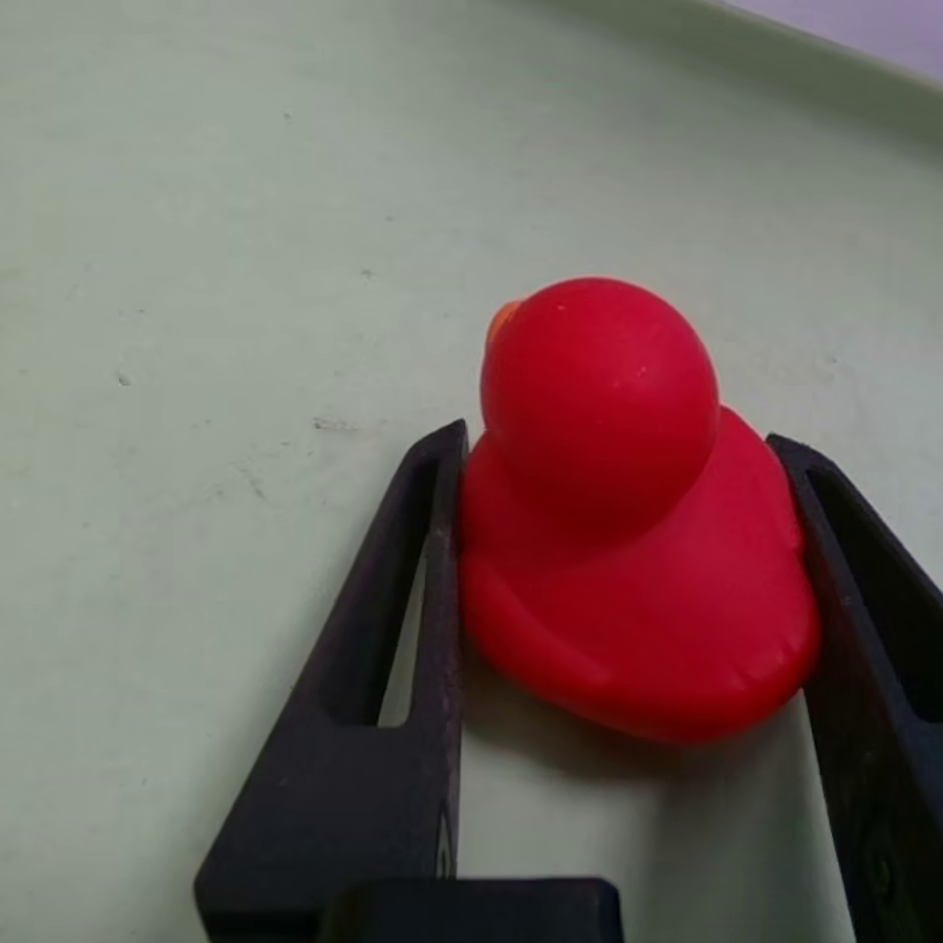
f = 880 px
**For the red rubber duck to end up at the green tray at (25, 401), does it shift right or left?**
left

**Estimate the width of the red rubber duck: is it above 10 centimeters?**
no

